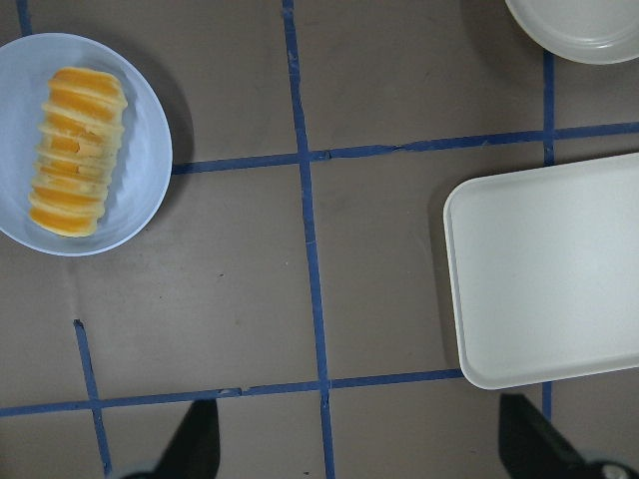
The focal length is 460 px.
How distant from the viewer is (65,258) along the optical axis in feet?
1.504

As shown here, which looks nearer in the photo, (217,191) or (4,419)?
(217,191)

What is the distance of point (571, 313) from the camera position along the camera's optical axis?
47.1cm

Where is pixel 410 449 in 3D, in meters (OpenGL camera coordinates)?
(0.097, -0.226, -0.501)

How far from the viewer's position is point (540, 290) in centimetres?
46.7

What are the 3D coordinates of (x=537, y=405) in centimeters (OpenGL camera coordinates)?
(23.1, -17.6, -49.3)

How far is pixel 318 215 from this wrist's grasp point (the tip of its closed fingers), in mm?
304

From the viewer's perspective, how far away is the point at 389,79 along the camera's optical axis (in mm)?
430

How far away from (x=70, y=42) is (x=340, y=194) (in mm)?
279

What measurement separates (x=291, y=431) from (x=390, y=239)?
0.231m

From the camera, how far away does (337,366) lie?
0.482 meters

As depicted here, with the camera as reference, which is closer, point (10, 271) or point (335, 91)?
point (335, 91)

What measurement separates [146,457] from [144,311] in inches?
6.45

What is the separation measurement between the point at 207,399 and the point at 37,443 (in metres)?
0.188

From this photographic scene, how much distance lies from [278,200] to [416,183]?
13.5 centimetres

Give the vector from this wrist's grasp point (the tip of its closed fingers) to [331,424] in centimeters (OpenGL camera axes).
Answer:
(0.0, -13.8, -33.4)

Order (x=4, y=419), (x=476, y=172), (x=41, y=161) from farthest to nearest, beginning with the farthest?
(x=4, y=419), (x=476, y=172), (x=41, y=161)

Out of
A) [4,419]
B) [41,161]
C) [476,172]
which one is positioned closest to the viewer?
[41,161]

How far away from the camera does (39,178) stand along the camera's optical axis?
1.324ft

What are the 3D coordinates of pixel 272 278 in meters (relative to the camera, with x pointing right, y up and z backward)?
(-0.049, -0.038, -0.464)

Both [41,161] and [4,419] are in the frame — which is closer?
[41,161]

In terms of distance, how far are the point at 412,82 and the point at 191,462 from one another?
1.289 feet

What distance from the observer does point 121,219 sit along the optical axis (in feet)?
1.449

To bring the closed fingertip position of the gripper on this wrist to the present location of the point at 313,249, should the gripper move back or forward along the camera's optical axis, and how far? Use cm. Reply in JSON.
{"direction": "forward", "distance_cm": 29.9}

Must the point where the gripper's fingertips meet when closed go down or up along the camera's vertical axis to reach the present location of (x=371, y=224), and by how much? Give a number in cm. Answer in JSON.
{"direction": "up", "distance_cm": 7.5}

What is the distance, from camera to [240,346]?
0.476m

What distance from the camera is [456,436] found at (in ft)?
1.640
